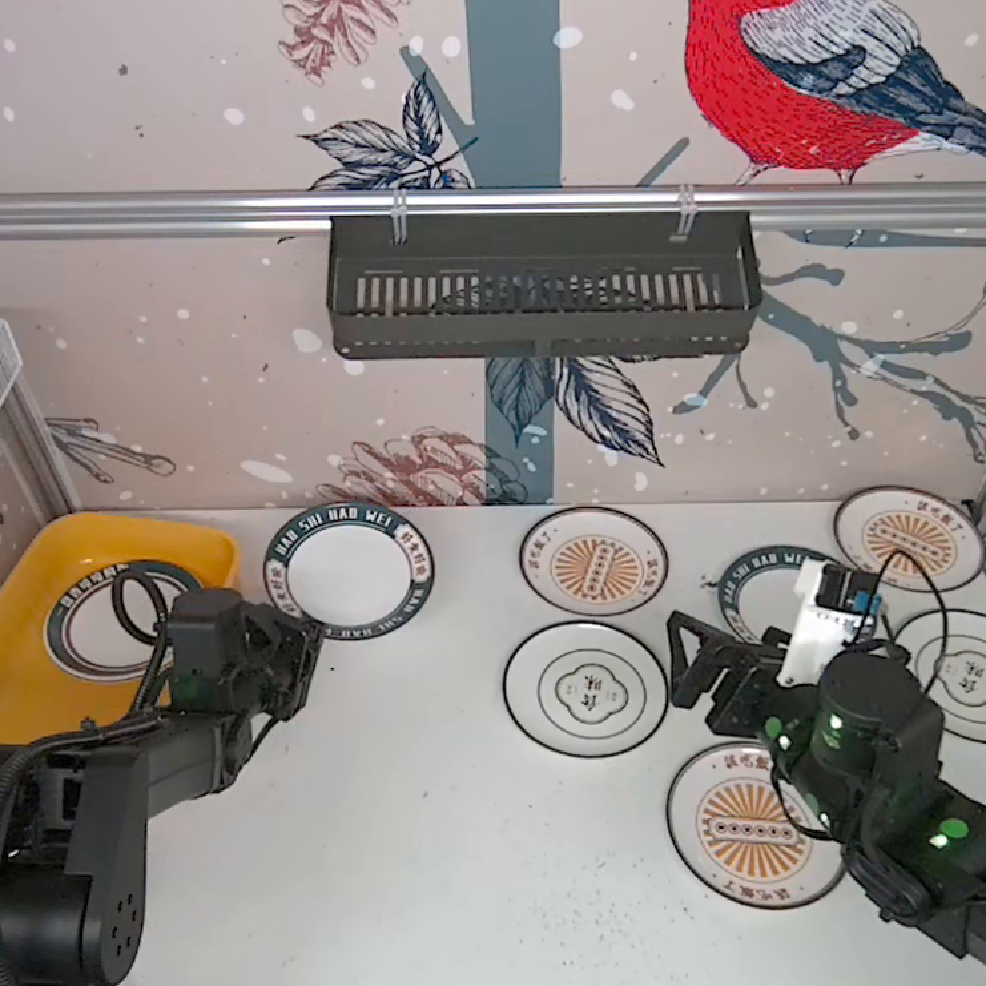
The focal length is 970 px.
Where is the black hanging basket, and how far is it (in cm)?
(466, 294), 107.2 cm
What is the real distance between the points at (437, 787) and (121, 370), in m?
0.59
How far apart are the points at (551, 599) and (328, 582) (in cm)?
26.7
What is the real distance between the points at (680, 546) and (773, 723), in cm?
54.0
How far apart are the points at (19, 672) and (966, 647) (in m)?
1.05
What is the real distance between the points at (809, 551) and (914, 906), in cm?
67.4
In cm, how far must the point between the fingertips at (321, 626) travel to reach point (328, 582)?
5.9
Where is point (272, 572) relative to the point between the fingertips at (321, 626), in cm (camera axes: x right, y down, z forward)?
-5.5, -5.5, 2.2
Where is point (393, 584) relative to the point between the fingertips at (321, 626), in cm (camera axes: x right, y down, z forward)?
7.0, -4.3, 3.6
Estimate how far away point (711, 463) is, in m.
1.23
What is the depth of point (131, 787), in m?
0.60
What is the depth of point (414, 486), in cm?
123.9
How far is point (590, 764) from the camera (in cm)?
98.9
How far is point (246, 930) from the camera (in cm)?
89.2
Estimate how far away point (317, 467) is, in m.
1.22
